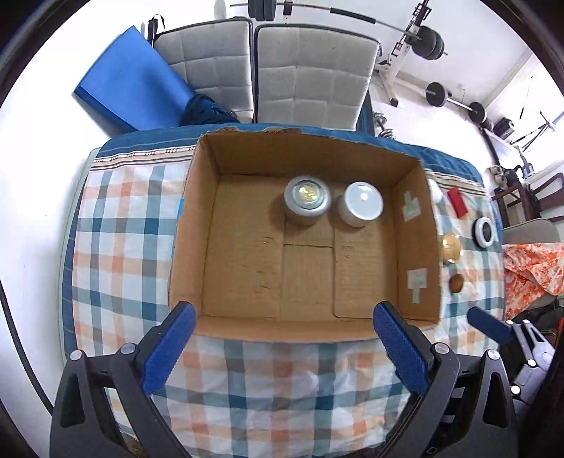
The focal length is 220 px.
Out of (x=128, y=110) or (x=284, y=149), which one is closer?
(x=284, y=149)

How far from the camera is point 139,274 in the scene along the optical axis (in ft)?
1.003

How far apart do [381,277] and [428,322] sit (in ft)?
0.386

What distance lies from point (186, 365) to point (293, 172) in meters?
0.363

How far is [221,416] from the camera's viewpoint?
0.847 feet

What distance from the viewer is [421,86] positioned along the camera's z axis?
1.586 metres

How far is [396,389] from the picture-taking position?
0.935 ft

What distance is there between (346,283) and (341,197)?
137mm

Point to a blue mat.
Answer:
[130, 81]

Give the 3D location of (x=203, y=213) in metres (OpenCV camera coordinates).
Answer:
(-0.114, -0.037, 0.298)

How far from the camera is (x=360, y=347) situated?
0.304 meters

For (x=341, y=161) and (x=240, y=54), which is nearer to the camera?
(x=341, y=161)

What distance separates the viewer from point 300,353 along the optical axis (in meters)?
0.296

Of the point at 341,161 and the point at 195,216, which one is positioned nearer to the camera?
the point at 195,216

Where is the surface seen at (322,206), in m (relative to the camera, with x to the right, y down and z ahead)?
(0.056, -0.046, 0.299)

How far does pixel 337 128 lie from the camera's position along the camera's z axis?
0.774m

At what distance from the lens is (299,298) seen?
0.317 m

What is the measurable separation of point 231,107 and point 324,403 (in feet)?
3.228
